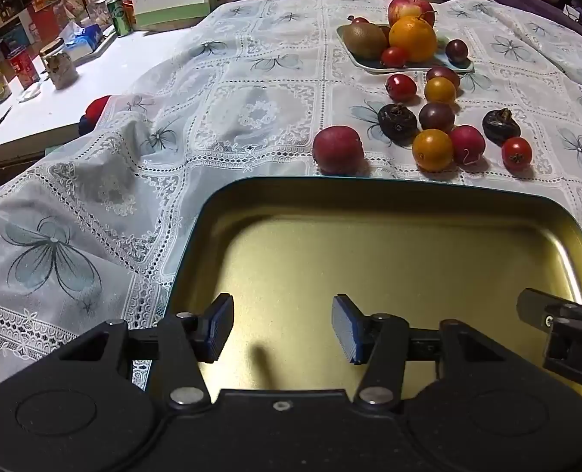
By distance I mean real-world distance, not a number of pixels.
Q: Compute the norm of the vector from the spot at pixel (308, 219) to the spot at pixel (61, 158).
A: Going straight from the spot at pixel (308, 219) to the spot at pixel (61, 158) covers 24.0 cm.
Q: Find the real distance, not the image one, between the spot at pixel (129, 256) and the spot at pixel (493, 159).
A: A string stretched from the spot at pixel (129, 256) to the spot at pixel (493, 159) would measure 34.9 cm.
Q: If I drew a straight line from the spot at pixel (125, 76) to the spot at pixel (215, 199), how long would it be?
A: The direct distance between the spot at pixel (125, 76) and the spot at pixel (215, 199) works out to 65.8 cm.
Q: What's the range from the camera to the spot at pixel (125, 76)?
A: The depth of the spot at pixel (125, 76) is 64.3 cm.
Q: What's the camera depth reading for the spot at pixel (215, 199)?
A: The z-distance from the camera to the spot at pixel (215, 199) is 22.4 cm.
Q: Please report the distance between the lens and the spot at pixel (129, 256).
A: Looking through the camera, the spot at pixel (129, 256) is about 24.0 cm away.
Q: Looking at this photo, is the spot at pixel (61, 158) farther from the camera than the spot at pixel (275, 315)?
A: yes
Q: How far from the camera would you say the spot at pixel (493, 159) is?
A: The z-distance from the camera to the spot at pixel (493, 159) is 26.9 cm.
